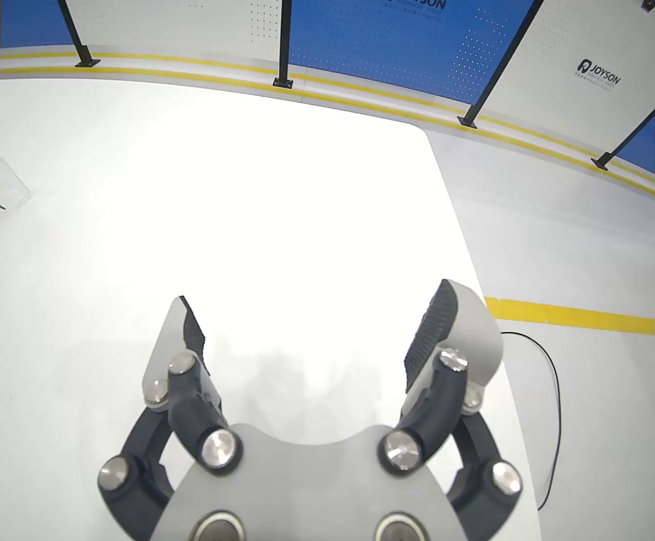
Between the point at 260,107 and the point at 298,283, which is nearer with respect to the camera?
the point at 298,283

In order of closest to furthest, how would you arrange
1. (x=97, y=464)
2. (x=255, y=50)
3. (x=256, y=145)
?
1. (x=97, y=464)
2. (x=256, y=145)
3. (x=255, y=50)

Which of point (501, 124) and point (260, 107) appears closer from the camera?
point (260, 107)

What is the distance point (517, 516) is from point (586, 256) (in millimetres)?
1856

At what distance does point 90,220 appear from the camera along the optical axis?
0.752ft

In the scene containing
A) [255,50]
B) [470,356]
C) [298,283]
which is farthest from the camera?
[255,50]

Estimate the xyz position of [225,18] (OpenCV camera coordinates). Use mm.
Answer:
(-574, -1520, 1431)

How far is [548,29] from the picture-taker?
1.447m

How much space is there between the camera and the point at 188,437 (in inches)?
2.40

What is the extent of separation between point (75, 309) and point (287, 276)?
0.160m

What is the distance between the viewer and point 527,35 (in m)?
1.503

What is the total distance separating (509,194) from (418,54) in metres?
1.110

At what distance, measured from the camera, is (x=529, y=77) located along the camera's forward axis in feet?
5.551

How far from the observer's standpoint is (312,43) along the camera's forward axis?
60.12 inches

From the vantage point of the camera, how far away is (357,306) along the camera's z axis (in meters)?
0.212

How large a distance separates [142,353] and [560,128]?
304.4 centimetres

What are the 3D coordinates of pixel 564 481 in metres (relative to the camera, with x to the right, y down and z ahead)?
(0.840, 0.731, 0.764)

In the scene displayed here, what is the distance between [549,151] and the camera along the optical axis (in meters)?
1.949

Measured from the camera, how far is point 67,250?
20.8cm

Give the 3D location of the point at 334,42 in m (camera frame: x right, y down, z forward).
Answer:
(0.096, -1.414, 1.514)

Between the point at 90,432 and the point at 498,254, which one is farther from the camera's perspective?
the point at 498,254

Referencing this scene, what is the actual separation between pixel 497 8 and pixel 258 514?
240.6 cm

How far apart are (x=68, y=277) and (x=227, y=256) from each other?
12.5 centimetres
